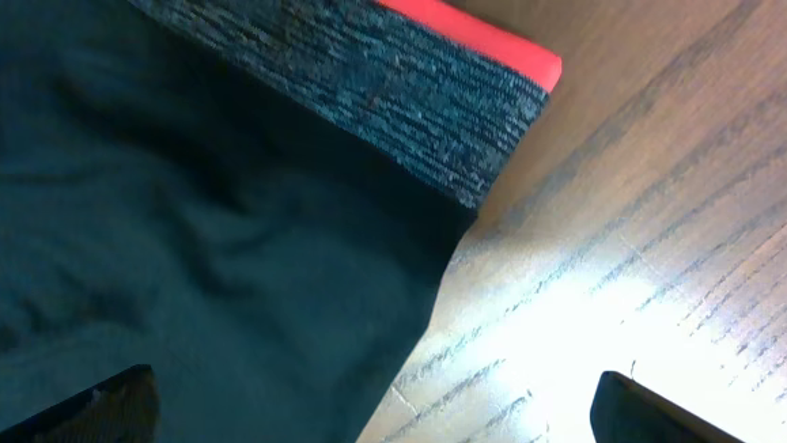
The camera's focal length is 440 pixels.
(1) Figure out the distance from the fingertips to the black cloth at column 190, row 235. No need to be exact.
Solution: 10 centimeters
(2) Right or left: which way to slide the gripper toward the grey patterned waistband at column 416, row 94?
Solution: right
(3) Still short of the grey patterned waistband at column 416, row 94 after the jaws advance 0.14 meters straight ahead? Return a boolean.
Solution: false
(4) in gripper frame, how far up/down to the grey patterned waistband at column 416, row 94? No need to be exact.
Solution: up by 6 centimeters
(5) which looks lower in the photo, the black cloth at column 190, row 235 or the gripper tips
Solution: the gripper tips
